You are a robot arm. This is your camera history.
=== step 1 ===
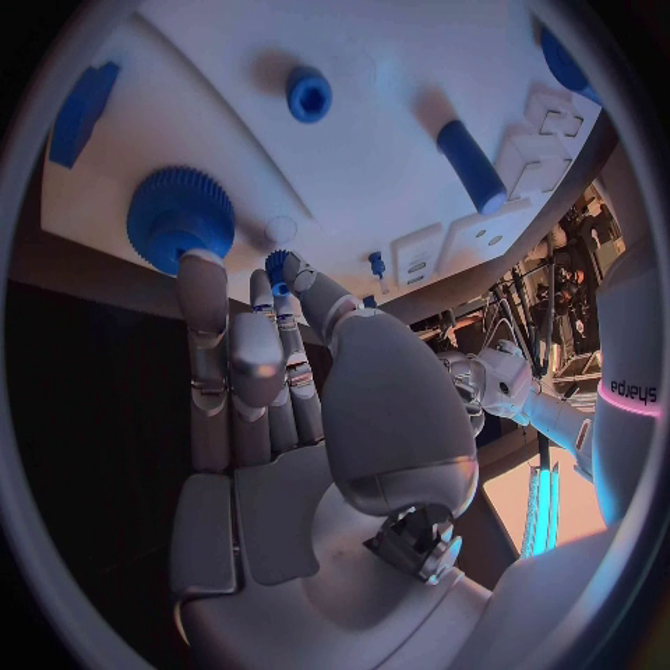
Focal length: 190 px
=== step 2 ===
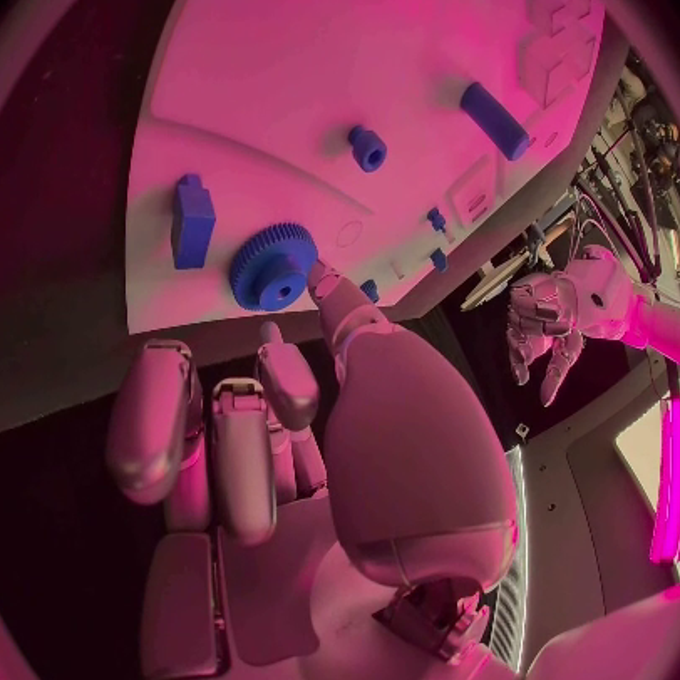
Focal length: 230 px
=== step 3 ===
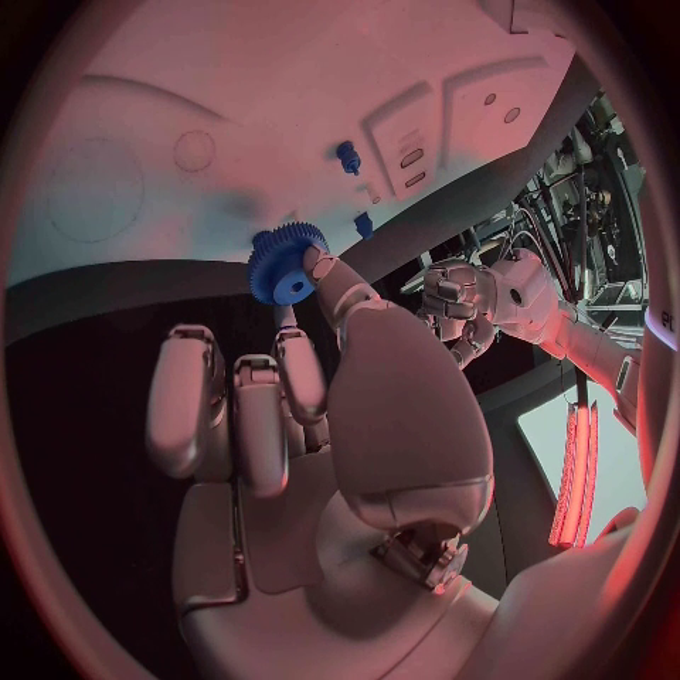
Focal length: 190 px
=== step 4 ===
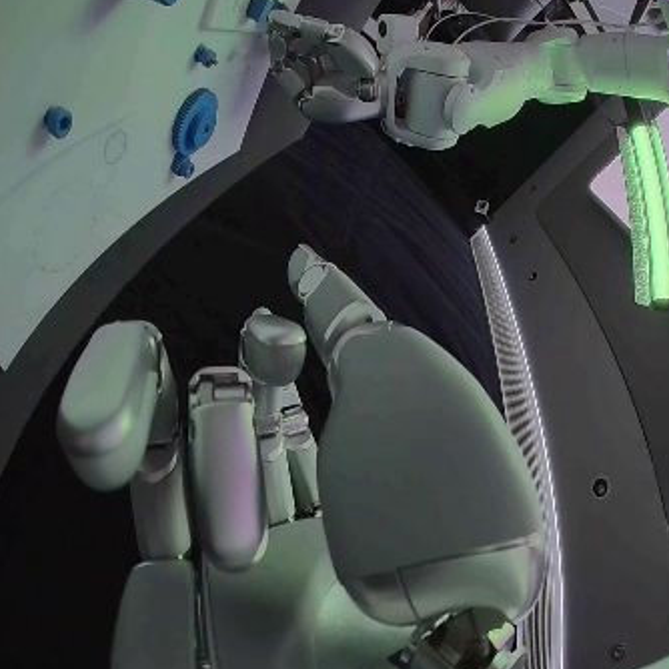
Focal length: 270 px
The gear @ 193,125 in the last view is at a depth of 221 millimeters.
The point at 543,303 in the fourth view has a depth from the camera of 1571 millimeters.
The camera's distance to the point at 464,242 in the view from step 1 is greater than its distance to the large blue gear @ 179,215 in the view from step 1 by 113 millimeters.
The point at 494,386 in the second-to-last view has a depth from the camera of 2235 millimeters.
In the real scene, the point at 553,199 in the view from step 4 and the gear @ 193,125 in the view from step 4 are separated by 2765 millimeters, point to point.
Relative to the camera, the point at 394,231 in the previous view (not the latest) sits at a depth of 313 millimeters.
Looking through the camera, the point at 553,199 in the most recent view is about 1838 millimeters away.
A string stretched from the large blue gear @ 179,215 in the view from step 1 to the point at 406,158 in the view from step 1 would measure 111 millimeters.
